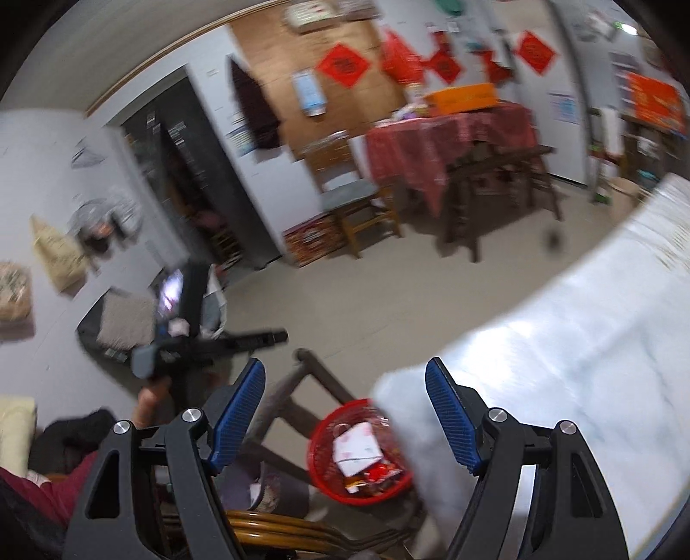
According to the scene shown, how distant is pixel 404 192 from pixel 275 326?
145.4 centimetres

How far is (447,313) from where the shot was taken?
3.838 ft

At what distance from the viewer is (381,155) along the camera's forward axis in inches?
62.66

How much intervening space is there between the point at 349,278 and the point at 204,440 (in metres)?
1.645

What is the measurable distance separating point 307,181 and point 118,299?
1.538 m

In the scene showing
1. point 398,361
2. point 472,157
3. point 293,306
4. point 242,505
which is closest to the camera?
point 242,505

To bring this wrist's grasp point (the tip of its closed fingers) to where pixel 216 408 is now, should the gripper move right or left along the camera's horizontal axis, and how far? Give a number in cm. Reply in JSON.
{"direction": "left", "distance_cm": 4.9}

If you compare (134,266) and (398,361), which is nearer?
(398,361)

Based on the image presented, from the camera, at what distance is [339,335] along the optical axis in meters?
1.341

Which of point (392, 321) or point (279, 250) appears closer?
point (392, 321)

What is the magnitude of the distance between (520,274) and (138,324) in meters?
1.951

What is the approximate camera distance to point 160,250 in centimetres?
176.5

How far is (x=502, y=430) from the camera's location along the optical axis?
67 millimetres

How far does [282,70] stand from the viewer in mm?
1387

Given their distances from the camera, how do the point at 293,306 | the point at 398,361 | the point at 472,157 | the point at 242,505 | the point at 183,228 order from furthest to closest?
the point at 183,228 → the point at 293,306 → the point at 472,157 → the point at 398,361 → the point at 242,505

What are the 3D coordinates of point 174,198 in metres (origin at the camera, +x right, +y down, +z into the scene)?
(-1.637, -0.898, 2.015)

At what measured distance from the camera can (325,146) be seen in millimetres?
1756

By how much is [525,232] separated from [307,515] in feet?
6.055

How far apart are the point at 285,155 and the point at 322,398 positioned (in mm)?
1660

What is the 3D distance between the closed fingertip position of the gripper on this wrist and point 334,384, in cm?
47.2

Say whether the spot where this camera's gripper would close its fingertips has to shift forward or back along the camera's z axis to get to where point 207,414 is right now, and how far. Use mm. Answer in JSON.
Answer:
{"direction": "back", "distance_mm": 50}

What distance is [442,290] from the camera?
1302 mm

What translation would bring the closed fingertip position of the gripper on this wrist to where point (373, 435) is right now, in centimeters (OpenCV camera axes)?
(5.1, 24.3, 33.8)

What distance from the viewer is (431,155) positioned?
3.652 feet

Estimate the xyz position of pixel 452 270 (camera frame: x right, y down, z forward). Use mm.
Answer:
(583, -125, 1385)

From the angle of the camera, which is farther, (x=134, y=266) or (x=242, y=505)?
(x=134, y=266)

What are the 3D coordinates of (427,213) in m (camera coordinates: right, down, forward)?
(0.650, -0.649, 2.022)
